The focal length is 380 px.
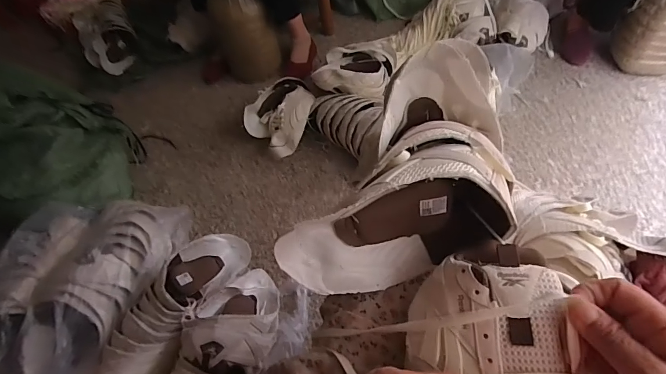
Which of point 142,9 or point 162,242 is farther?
point 142,9

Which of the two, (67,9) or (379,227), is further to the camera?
(67,9)

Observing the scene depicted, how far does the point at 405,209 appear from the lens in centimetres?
36.6

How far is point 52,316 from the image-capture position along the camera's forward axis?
0.675m

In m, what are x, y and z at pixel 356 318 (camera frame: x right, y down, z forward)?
(0.023, 0.131, 0.376)

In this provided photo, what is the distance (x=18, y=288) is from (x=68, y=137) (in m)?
0.404

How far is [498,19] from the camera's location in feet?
4.276

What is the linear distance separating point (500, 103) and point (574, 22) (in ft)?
1.413

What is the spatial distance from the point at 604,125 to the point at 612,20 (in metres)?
0.400

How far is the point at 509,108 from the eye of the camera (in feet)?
3.763

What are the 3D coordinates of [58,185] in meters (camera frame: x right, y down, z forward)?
(-0.652, -0.003, 0.897)

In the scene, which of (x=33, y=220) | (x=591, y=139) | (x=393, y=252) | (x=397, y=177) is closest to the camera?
(x=397, y=177)

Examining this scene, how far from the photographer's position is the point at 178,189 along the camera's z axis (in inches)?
41.80

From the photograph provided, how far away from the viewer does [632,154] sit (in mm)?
992

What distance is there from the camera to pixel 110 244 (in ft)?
2.548

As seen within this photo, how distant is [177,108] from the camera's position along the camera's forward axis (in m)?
1.290

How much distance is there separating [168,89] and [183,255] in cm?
79.7

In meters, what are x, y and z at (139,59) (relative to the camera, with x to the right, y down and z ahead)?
(-0.760, -0.500, 1.483)

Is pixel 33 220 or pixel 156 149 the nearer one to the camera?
pixel 33 220

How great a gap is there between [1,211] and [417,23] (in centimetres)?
140.5

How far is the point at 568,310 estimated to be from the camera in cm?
27.0

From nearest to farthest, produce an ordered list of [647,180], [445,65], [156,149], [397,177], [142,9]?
[397,177], [445,65], [647,180], [156,149], [142,9]

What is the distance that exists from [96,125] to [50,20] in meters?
0.963
